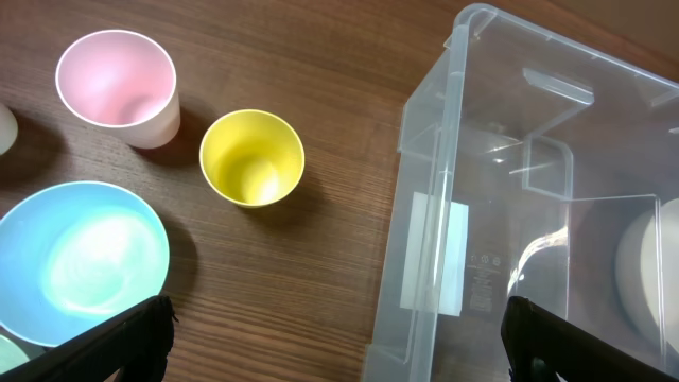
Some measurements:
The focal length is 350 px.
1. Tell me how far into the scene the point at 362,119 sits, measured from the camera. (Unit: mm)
about 383 millimetres
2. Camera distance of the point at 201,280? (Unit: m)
about 0.308 metres
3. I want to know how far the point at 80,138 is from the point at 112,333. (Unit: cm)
about 30.9 centimetres
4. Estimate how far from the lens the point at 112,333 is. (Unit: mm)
about 71 millimetres
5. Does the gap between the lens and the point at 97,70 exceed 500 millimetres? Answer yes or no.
no
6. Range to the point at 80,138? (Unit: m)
about 0.305 metres
